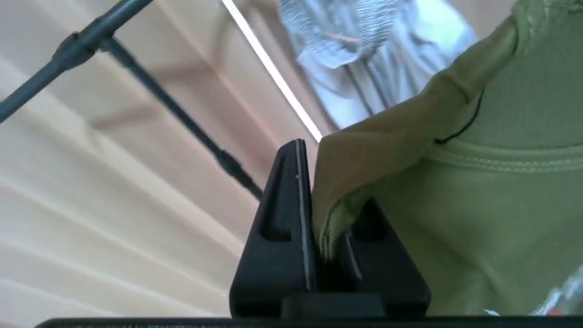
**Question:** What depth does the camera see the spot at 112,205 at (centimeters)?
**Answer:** That's 80.5 centimeters.

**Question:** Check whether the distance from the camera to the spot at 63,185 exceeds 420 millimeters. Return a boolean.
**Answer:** true

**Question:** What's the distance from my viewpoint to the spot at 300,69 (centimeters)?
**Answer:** About 64.1 centimeters.

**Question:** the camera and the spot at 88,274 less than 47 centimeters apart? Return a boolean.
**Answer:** false

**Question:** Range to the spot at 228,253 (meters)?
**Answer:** Its depth is about 1.076 meters.

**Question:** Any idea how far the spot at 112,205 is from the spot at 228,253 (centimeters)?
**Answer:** Estimated: 43.3 centimeters.

